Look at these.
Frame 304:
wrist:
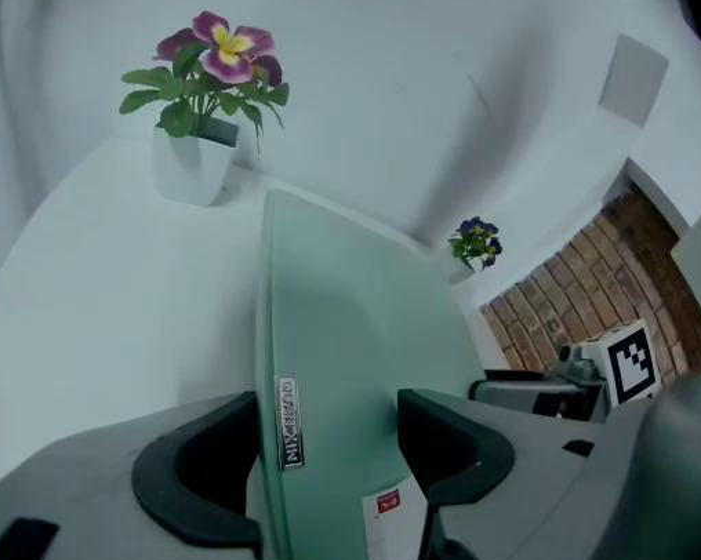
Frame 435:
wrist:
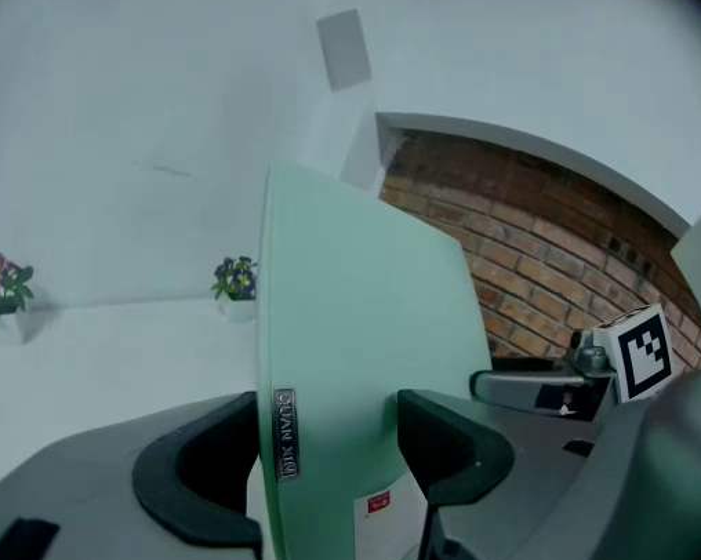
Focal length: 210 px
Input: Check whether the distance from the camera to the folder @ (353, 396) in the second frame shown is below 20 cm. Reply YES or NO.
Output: YES.
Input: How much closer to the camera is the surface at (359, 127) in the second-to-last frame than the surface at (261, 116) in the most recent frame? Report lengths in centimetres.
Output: 16
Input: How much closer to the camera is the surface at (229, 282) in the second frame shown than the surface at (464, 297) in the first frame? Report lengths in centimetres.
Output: 11
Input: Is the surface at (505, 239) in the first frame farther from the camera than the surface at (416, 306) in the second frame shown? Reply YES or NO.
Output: YES.
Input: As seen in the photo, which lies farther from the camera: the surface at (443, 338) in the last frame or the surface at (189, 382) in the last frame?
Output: surface at (189, 382) in the last frame
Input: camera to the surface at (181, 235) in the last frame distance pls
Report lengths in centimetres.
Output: 39
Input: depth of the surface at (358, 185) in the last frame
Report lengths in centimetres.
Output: 62
